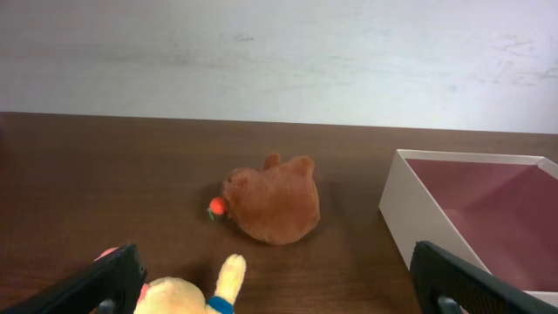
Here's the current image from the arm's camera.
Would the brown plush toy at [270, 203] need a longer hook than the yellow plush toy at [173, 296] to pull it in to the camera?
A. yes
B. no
A
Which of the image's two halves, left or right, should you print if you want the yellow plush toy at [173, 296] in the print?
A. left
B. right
A
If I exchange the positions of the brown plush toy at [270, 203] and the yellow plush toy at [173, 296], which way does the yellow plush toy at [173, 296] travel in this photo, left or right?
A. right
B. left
A
